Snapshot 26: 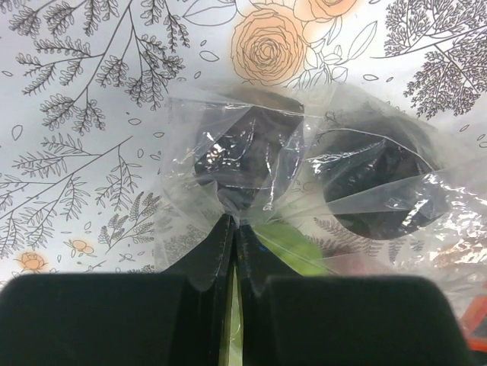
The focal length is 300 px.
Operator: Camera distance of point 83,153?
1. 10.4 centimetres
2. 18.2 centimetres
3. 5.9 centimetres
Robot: 2
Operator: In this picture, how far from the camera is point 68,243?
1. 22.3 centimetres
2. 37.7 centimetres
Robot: 1
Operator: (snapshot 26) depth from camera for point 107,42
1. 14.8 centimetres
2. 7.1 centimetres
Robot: 1
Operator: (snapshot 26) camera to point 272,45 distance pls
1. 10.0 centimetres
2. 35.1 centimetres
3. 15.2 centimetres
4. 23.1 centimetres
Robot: 3
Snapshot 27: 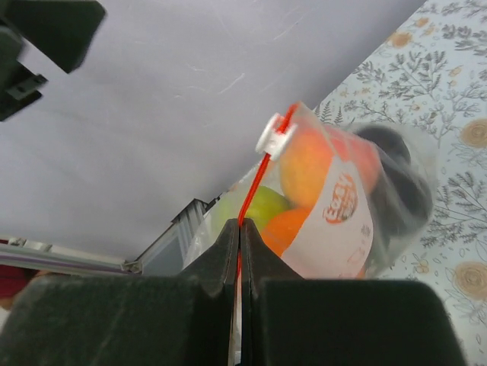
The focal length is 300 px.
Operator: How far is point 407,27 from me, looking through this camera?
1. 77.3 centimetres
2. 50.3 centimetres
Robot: 2
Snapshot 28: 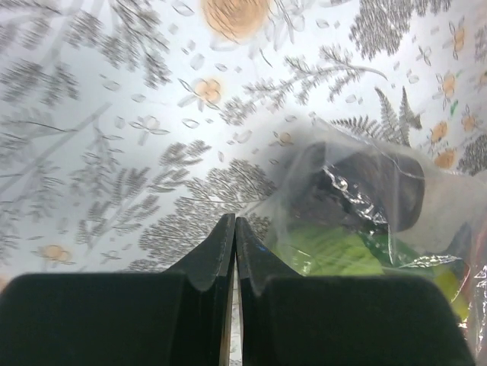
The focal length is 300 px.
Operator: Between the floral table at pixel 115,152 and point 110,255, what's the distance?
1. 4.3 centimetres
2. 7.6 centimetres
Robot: 2
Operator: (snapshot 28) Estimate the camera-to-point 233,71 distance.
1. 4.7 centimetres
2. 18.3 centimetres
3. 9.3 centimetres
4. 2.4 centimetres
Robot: 2
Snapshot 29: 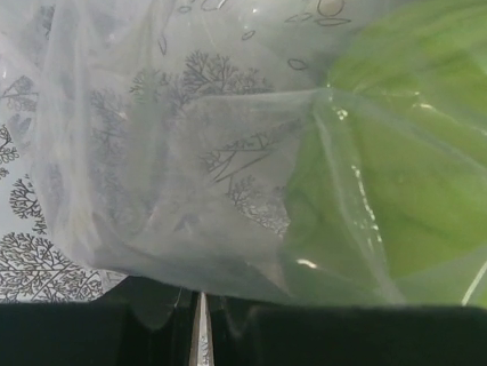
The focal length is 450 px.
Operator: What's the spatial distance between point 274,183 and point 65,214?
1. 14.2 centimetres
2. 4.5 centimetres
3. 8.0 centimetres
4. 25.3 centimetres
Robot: 3
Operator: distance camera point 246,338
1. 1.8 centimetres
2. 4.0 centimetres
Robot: 2
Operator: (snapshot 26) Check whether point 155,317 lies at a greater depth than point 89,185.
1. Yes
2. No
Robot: 2
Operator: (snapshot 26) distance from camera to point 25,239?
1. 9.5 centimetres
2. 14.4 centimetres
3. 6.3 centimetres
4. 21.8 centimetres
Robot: 4
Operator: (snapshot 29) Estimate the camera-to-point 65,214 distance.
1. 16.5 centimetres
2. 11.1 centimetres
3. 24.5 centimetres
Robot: 1
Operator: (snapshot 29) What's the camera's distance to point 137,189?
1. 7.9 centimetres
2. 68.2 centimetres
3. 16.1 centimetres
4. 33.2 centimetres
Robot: 3
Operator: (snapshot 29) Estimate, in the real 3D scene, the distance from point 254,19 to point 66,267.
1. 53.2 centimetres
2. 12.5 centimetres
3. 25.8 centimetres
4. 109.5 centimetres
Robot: 2
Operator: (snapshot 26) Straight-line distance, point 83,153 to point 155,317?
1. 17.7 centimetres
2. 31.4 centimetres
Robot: 1
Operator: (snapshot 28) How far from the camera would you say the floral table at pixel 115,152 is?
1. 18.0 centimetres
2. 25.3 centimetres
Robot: 1
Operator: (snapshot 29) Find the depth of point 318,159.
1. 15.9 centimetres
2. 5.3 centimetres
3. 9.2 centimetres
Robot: 1
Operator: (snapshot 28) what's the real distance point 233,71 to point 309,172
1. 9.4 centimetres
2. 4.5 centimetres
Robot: 1
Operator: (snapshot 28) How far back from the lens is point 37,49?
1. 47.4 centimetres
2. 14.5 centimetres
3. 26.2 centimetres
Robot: 2
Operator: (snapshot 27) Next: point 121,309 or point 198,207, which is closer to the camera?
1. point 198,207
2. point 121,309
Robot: 2
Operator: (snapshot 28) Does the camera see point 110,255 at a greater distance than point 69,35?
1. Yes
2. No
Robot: 1
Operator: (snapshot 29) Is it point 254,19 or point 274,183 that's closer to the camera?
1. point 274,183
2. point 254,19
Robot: 2
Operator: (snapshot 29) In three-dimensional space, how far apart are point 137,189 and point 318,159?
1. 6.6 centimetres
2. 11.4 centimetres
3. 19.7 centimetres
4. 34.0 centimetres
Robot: 1
